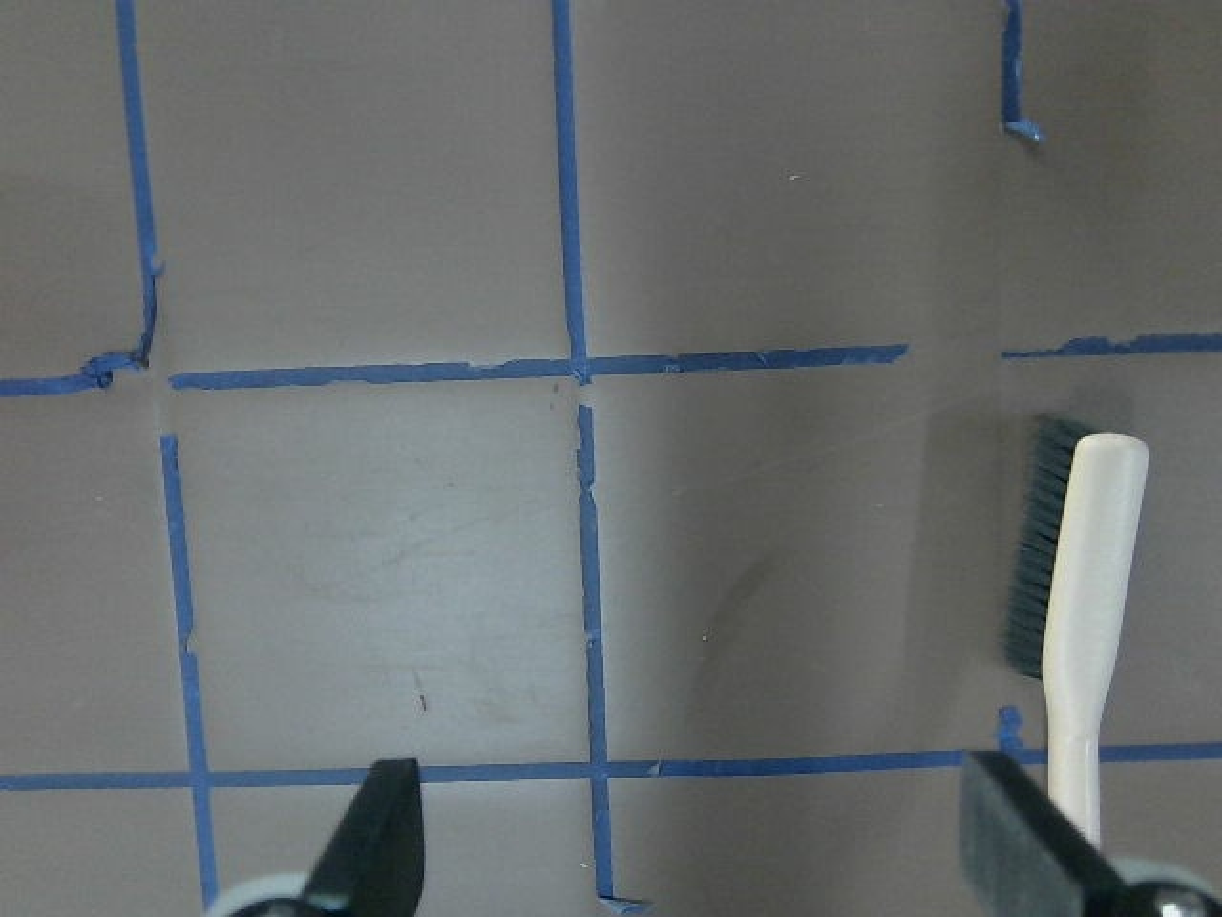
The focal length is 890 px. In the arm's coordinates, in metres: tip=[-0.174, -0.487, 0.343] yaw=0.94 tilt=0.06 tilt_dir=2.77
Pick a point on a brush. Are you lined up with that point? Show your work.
Brush: pixel (1089, 614)
Going straight down, the gripper lands at: (651, 525)
Offset right in the image: about 0.227 m
Offset up in the image: about -0.042 m
Image right, in the arm's axes = (cos(yaw), sin(yaw)) = (cos(0.94), sin(0.94)) = (0.590, 0.808)
Image up, in the arm's axes = (-sin(yaw), cos(yaw)) = (-0.808, 0.590)
Move = offset right * image right + offset up * image up = 0.227 * (0.590, 0.808) + (-0.042) * (-0.808, 0.590) = (0.168, 0.159) m
Target = tip + move = (-0.174, -0.487) + (0.168, 0.159) = (-0.006, -0.328) m
Distance to move = sqrt(0.168^2 + 0.159^2) = 0.231 m
Lined up (within 0.02 m)? 0.231 >= 0.02, so no
